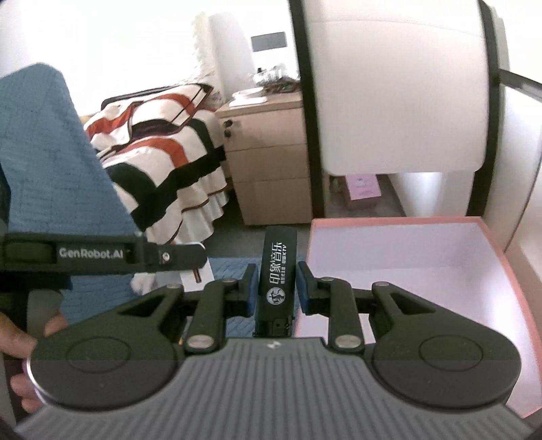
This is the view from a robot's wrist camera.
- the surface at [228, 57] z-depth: 112.0 centimeters
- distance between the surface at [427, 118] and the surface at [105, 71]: 163.9 centimeters
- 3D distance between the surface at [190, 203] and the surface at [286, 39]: 93.3 centimeters
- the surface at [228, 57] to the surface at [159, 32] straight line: 41.1 centimeters
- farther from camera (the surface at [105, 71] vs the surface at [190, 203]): the surface at [105, 71]
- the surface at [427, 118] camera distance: 31.4 centimeters
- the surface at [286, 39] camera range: 105.5 centimeters
